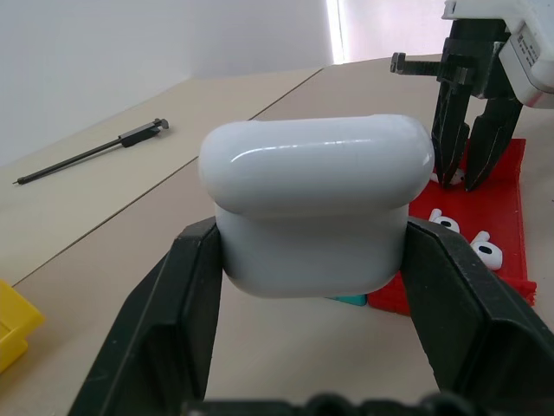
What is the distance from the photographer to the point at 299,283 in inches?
3.59

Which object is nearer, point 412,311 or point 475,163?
point 412,311

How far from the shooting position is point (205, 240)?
81 mm

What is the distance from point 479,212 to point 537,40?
107 mm

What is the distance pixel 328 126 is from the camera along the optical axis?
0.247ft

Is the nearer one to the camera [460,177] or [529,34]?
[529,34]

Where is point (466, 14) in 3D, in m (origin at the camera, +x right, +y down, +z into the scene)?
(0.105, -0.109, 0.183)

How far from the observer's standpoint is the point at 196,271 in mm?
70

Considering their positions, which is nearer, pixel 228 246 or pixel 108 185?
pixel 228 246

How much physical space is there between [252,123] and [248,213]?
21 millimetres

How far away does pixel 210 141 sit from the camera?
0.252 feet

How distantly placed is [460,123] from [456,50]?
0.046 metres

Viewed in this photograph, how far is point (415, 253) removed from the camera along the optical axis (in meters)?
0.086

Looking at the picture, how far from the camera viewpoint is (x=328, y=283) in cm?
9.1

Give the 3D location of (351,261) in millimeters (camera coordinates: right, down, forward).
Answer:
(20, 13, 88)

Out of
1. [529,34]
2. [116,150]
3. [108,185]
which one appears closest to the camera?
[529,34]

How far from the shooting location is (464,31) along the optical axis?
0.193 meters

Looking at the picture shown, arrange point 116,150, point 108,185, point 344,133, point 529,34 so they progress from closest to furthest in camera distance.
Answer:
point 344,133, point 529,34, point 108,185, point 116,150

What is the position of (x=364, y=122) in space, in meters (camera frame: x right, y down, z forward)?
(0.020, -0.020, 0.075)

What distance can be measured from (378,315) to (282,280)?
101mm

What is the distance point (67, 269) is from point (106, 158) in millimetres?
255

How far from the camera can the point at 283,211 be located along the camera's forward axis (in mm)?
77

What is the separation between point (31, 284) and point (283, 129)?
274 mm
